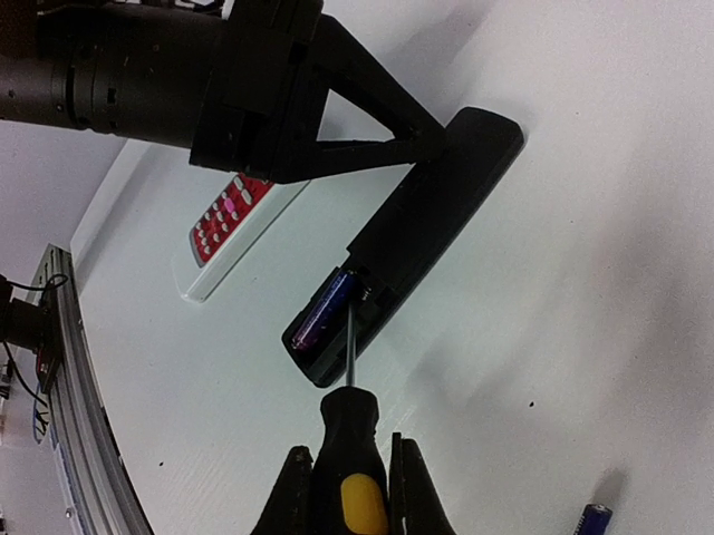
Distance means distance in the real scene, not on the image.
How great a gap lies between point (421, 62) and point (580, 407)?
0.213 metres

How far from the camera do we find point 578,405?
0.367 ft

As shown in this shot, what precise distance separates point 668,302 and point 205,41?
0.189m

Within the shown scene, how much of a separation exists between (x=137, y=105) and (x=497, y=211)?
0.491ft

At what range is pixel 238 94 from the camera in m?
0.103

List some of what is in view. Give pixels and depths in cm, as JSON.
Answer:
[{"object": "black-and-yellow screwdriver", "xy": [351, 440], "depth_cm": 9.4}]

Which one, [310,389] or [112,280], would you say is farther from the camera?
[112,280]

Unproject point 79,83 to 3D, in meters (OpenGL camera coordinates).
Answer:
(-0.096, 0.066, -0.102)

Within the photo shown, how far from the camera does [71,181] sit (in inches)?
20.53

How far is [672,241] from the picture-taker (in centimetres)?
11.0

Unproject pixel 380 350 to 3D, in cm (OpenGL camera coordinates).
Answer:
(1.4, -3.6, -16.4)

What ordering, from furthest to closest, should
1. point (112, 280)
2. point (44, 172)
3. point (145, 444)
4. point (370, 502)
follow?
1. point (44, 172)
2. point (112, 280)
3. point (145, 444)
4. point (370, 502)

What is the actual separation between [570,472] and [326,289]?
12.9 cm

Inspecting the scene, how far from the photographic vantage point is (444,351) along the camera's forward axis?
148mm

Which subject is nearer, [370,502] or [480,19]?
[370,502]

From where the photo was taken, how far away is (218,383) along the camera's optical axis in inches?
8.36

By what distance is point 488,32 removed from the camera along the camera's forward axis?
19.9 cm

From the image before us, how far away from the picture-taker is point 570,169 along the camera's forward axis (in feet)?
0.471
